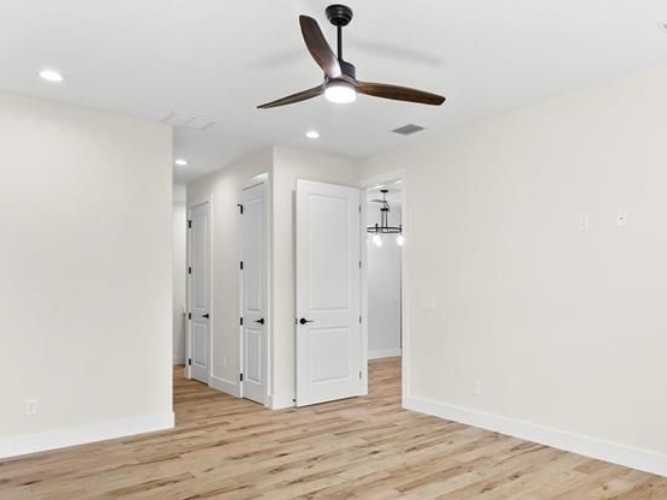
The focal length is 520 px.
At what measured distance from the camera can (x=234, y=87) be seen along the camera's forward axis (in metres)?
4.30

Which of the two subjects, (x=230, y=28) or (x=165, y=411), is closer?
(x=230, y=28)

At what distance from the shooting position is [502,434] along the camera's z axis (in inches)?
168

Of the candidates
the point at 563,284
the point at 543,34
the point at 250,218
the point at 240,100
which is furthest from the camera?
the point at 250,218

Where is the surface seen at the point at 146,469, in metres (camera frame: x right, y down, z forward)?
(-1.28, 1.58, 3.99)

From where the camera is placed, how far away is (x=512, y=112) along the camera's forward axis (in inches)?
174

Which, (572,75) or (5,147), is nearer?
(572,75)

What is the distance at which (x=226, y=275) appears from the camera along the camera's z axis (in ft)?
22.6

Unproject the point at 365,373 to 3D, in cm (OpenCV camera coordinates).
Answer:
(43, 148, 617)

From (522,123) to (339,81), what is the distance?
218 cm

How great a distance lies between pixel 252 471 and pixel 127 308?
2.13m

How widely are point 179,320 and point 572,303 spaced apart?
6.83m

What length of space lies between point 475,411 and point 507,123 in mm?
2661

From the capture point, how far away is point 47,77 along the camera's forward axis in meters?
4.41

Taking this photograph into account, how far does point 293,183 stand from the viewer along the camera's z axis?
598 cm

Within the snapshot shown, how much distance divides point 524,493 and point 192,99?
12.8 feet

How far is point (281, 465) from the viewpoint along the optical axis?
3.81 m

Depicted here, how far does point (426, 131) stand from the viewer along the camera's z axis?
203 inches

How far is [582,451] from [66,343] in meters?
4.31

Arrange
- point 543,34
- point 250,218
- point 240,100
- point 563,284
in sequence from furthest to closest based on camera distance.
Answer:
point 250,218
point 240,100
point 563,284
point 543,34

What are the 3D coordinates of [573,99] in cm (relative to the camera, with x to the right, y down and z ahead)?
(191, -120, 389)

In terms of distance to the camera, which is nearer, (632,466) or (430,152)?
(632,466)

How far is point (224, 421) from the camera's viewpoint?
5.30m
